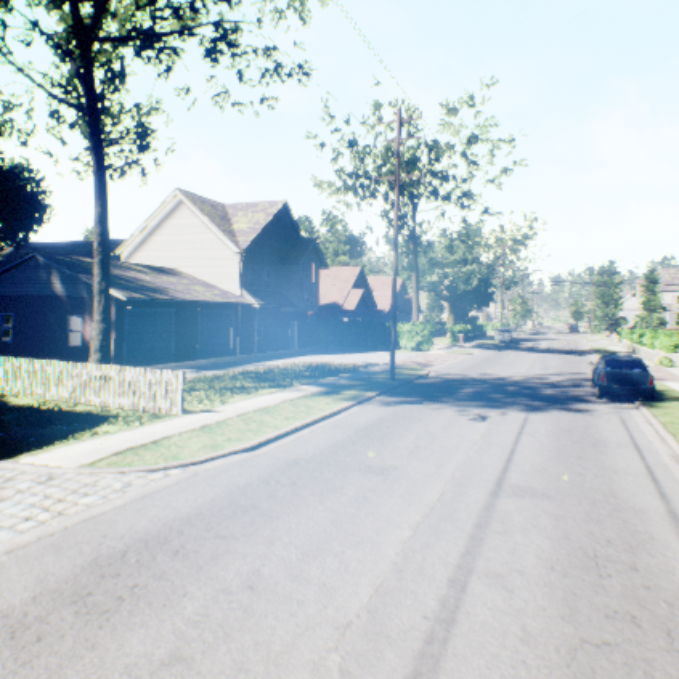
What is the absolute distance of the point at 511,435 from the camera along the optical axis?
13310 millimetres

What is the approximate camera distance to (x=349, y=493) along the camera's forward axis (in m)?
8.92

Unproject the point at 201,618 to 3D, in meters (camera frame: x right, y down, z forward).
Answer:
(-1.35, 2.71, 5.38)

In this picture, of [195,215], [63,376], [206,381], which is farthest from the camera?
[195,215]

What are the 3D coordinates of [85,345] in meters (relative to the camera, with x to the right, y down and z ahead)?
(-12.41, 0.19, 25.77)

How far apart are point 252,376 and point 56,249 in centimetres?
5585

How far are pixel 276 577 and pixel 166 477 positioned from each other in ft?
13.7

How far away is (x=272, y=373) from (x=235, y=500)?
15935 mm

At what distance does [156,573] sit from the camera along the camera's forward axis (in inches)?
245

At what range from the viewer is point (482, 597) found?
578 cm

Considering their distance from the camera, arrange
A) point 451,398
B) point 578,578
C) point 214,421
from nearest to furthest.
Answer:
point 578,578 → point 214,421 → point 451,398

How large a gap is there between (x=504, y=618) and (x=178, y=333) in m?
26.1

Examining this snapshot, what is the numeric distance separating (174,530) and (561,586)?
16.3ft

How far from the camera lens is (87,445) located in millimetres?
11351

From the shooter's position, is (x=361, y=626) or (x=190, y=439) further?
(x=190, y=439)

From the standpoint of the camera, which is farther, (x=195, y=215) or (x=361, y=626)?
(x=195, y=215)

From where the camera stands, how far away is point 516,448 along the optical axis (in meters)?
12.1

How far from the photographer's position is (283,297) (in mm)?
38101

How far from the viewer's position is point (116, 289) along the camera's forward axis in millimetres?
24399

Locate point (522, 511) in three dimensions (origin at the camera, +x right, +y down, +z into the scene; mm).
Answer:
(2887, 2663, 8270)

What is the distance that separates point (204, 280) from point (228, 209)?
7.34m

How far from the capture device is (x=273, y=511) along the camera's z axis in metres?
8.12
